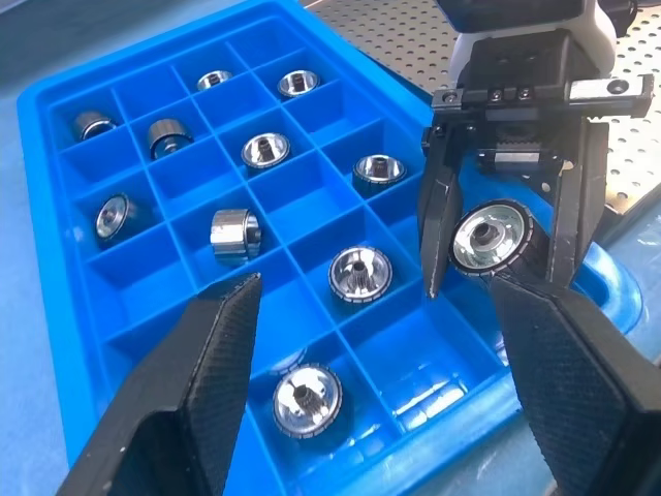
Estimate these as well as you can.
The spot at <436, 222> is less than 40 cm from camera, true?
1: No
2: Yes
2
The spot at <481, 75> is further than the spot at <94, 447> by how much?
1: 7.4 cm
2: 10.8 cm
2
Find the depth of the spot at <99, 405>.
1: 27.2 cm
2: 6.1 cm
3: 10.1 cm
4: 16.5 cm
4
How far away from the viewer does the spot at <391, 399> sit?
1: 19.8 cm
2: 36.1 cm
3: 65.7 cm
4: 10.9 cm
1
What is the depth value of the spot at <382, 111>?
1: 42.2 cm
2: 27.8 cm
2
